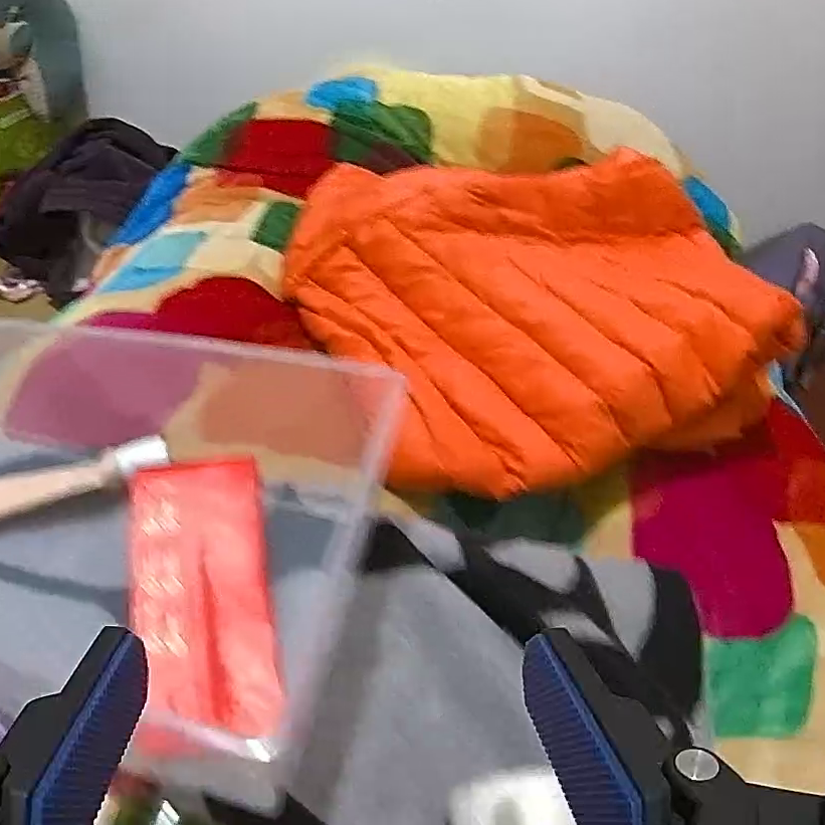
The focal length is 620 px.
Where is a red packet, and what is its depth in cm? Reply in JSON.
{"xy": [200, 584], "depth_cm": 23.6}
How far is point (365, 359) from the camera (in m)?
0.462
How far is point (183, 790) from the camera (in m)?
0.193
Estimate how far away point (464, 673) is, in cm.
22.1
